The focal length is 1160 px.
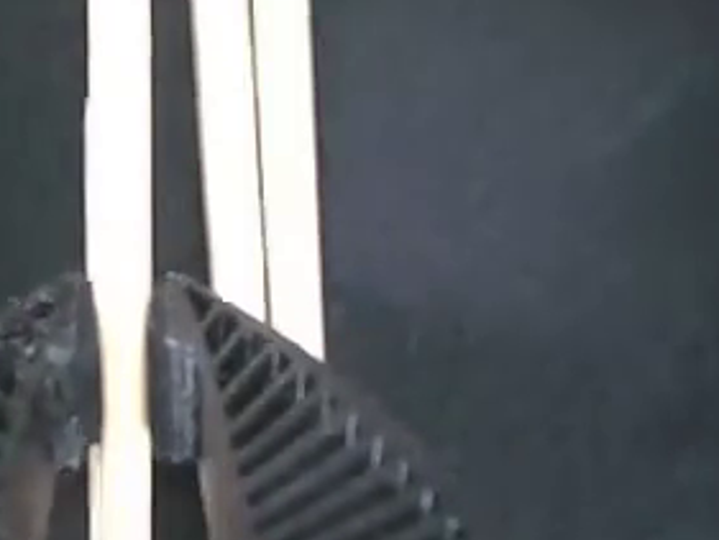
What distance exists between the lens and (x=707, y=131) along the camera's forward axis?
139mm

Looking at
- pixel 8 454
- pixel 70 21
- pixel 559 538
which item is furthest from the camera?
pixel 559 538

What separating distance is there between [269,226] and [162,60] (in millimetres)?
23

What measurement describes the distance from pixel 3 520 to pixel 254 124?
54 millimetres

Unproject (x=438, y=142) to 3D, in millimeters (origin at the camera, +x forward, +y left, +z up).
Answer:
(134, -9, 15)

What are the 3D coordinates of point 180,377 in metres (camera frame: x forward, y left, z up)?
(0.117, 0.018, -0.011)

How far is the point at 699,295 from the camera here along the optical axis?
0.145 meters

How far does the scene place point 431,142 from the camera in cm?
13.3

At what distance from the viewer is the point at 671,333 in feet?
0.478

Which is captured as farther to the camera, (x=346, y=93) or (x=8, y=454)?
(x=346, y=93)

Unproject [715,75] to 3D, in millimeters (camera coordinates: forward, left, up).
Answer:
(137, -40, 22)

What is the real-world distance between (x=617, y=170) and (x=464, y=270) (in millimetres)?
21

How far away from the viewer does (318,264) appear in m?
0.135

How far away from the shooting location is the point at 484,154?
13.5 centimetres

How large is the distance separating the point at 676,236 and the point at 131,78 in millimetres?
66

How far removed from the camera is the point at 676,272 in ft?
0.471

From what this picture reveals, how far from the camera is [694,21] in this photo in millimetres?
135

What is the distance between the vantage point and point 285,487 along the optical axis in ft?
0.330

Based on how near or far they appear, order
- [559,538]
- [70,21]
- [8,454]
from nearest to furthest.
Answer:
[8,454], [70,21], [559,538]

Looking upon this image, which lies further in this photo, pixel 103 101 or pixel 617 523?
pixel 617 523

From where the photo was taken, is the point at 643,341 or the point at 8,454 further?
the point at 643,341

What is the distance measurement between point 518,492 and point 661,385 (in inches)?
0.85
